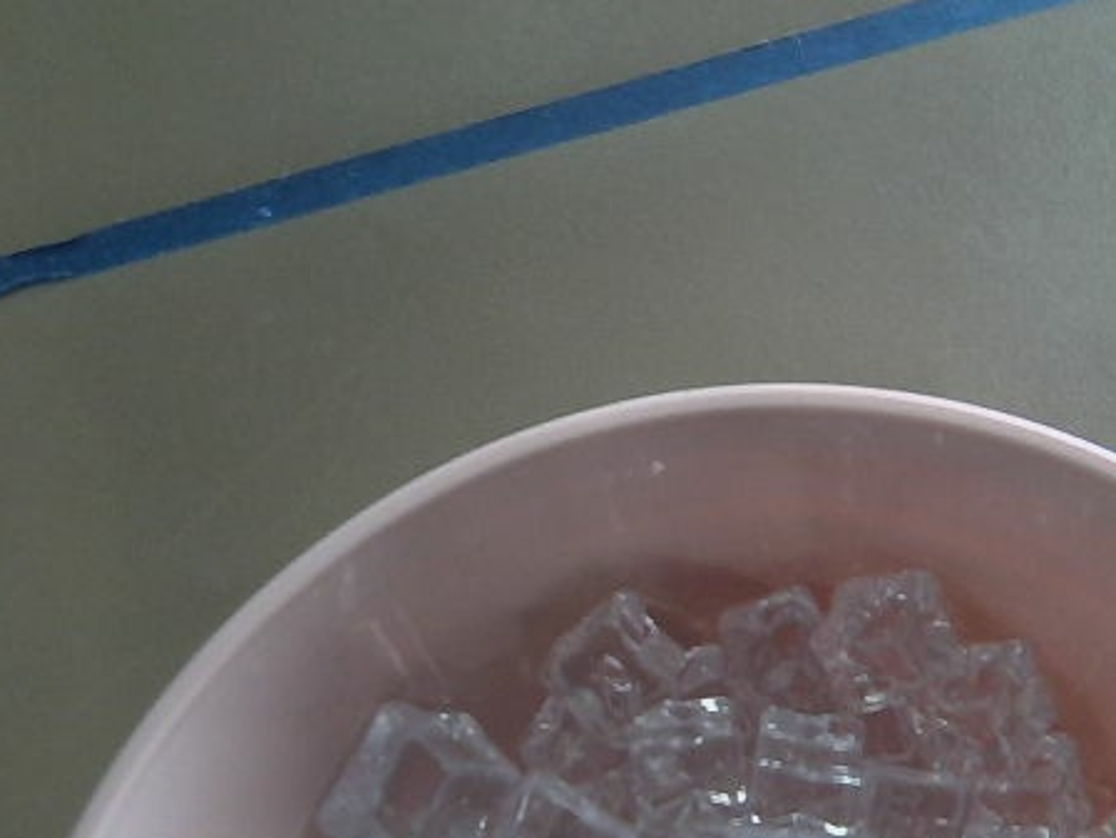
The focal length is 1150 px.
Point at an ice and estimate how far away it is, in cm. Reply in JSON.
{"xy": [426, 779], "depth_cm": 20.2}
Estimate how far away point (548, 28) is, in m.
0.27
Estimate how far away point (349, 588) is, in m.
0.16
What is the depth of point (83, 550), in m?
0.26
